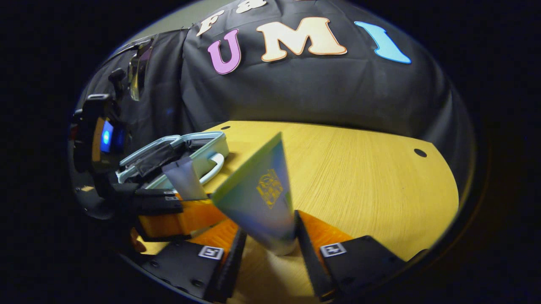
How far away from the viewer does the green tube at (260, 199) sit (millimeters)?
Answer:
66 millimeters.
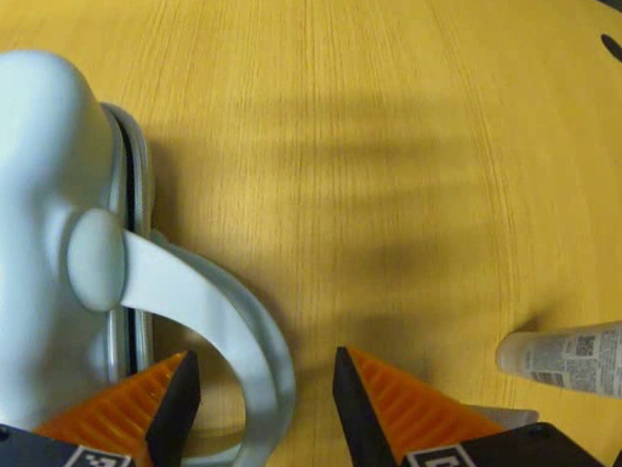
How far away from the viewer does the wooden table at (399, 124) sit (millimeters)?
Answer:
268 millimeters.
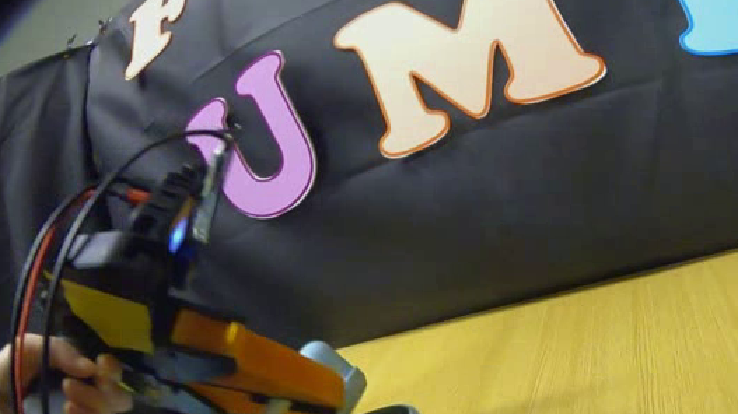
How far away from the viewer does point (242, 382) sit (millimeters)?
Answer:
240 millimeters.
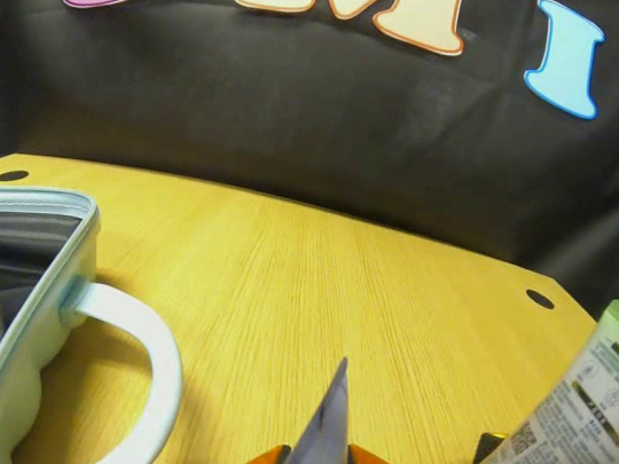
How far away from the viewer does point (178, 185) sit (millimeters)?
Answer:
534 millimeters.
